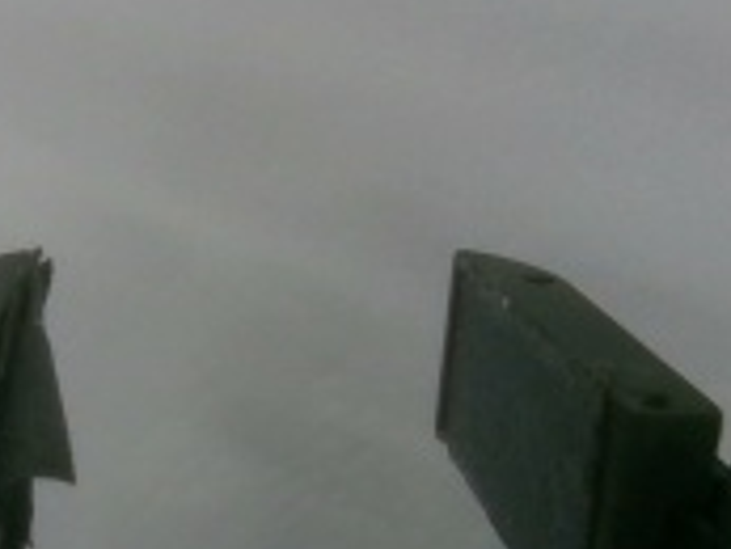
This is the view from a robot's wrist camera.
(1) From the camera, how far is the spot at pixel (352, 285), in m? Reply in plain English.
Solution: The distance from the camera to the spot at pixel (352, 285) is 0.154 meters.
(2) Give an estimate of the distance between the spot at pixel (352, 285) and the spot at pixel (445, 14). Give it in m. Reply in plain English.
Solution: The spot at pixel (352, 285) and the spot at pixel (445, 14) are 0.054 meters apart.
(3) If I'm looking through this camera, how far away is the spot at pixel (407, 504), in m? Reply in plain English.
Solution: The spot at pixel (407, 504) is at a depth of 0.145 meters.
(4) Figure out whether the spot at pixel (597, 361) or the spot at pixel (445, 14) is nearer the camera. Reply in plain English.
Solution: Between the spot at pixel (445, 14) and the spot at pixel (597, 361), the lens is nearest to the spot at pixel (597, 361).
